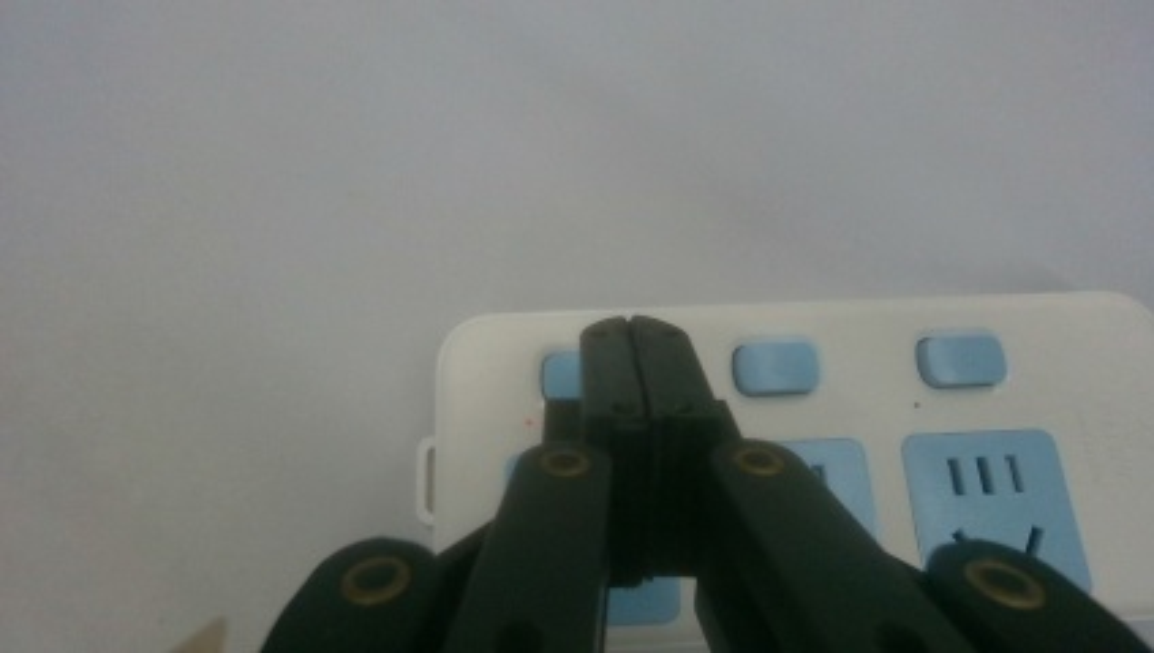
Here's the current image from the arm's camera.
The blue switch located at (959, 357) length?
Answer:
Probably 1.9 centimetres.
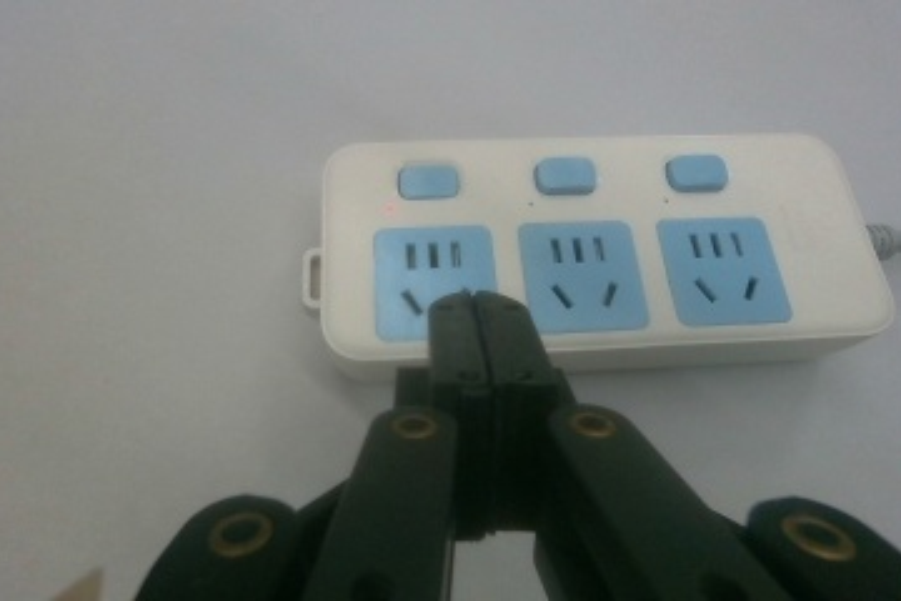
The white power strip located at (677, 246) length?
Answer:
Probably 17.6 centimetres.
